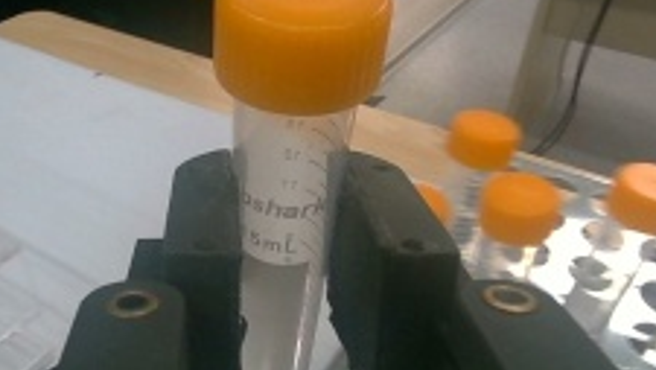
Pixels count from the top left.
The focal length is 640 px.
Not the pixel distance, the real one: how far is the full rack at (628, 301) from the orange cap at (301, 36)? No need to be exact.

~20 cm

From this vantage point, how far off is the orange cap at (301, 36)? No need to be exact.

~7 cm

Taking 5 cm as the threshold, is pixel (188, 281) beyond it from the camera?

yep

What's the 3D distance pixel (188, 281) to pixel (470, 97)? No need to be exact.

~195 cm

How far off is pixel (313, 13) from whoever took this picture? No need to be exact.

~7 cm

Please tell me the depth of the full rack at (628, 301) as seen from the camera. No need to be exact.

~23 cm

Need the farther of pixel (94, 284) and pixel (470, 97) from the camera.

pixel (470, 97)

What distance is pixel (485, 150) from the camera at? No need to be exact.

~20 cm

